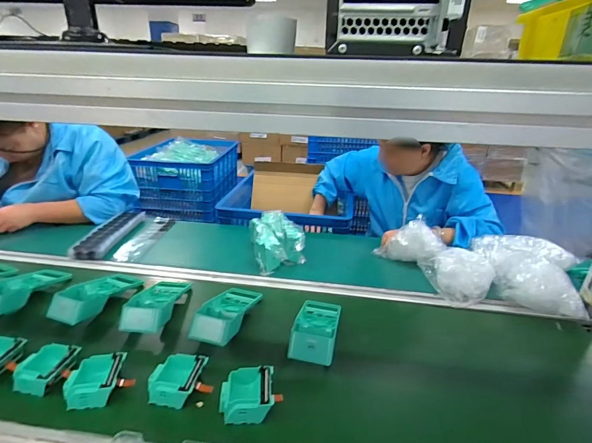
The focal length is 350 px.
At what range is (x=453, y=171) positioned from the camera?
3.767ft

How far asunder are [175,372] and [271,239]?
41.4 centimetres

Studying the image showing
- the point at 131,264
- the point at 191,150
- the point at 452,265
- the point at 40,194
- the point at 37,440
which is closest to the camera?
the point at 37,440

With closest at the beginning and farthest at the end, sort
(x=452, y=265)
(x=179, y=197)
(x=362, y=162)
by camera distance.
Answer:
(x=452, y=265), (x=362, y=162), (x=179, y=197)

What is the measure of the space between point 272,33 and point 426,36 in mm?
288

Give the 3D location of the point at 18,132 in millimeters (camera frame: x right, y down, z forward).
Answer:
(-852, -273, 1067)

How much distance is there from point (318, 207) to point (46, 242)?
99.5cm

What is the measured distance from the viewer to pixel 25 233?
1.11 m

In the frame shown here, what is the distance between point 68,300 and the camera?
709mm

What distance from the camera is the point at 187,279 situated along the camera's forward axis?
3.018 feet

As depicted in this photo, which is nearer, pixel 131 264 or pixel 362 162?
pixel 131 264

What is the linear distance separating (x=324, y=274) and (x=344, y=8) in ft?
2.50

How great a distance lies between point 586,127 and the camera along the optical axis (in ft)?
0.87

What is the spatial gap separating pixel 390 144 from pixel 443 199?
28.0 cm

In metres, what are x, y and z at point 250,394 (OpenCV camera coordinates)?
(-0.074, 0.280, 0.562)

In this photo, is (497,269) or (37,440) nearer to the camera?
(37,440)

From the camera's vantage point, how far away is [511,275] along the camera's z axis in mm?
849

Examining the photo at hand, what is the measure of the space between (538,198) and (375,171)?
63.12 inches

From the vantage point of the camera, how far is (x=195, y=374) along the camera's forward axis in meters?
0.56

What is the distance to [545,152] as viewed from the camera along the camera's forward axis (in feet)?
7.14

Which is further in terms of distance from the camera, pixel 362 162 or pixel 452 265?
pixel 362 162

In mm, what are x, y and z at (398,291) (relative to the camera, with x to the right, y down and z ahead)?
(258, 176, 870)

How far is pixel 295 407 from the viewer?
0.61 metres
